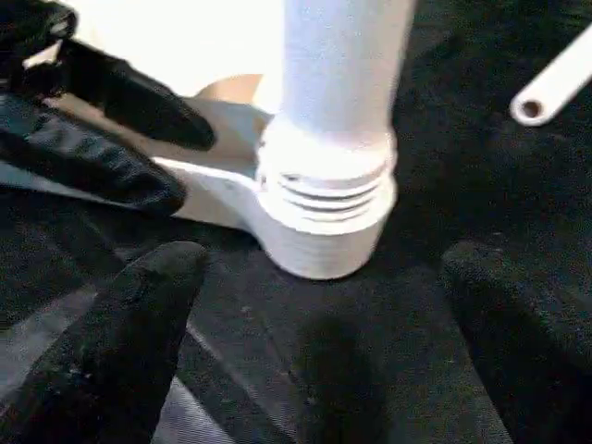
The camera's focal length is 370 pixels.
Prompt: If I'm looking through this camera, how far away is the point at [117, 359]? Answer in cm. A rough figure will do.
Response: 7 cm

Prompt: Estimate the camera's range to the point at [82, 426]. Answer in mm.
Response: 60 mm

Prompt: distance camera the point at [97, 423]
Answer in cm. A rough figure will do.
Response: 6 cm

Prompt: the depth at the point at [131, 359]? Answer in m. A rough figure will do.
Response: 0.07 m

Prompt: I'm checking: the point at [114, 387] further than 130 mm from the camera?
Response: No

